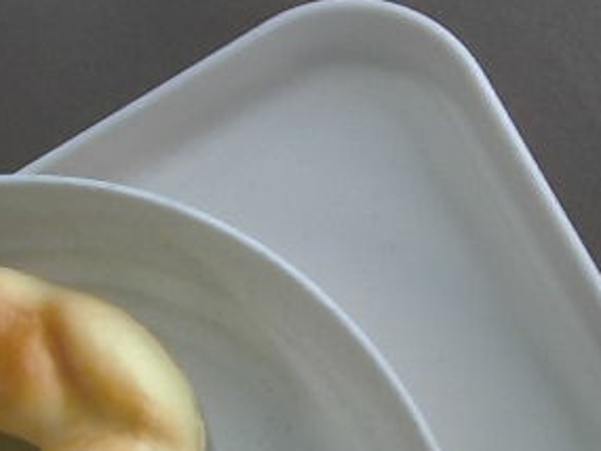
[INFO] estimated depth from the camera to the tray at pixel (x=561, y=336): 0.196 m
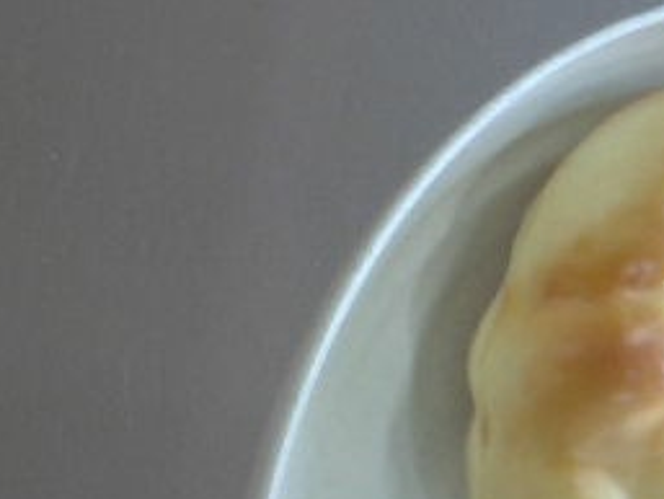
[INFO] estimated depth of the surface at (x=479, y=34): 0.374 m
